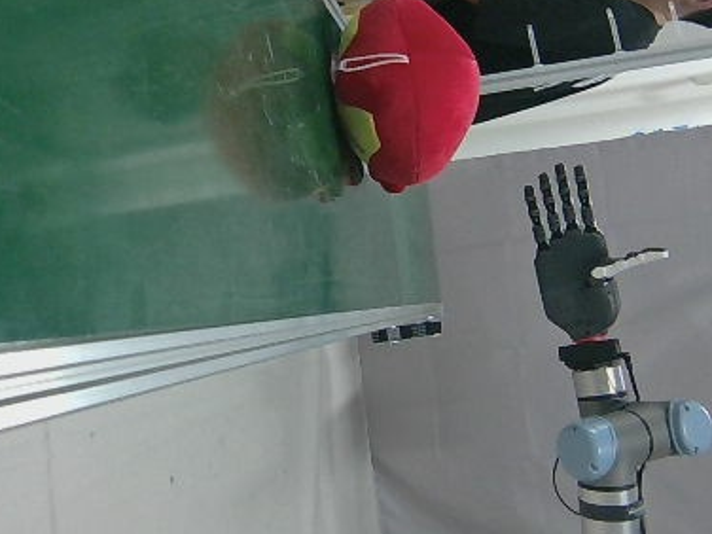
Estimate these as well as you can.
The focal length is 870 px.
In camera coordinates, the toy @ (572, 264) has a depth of 4.2 ft.
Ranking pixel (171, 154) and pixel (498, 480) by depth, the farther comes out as pixel (498, 480).
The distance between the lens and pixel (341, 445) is 4.8 ft.
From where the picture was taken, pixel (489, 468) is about 5.5 ft away.
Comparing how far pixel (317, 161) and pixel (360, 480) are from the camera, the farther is pixel (360, 480).
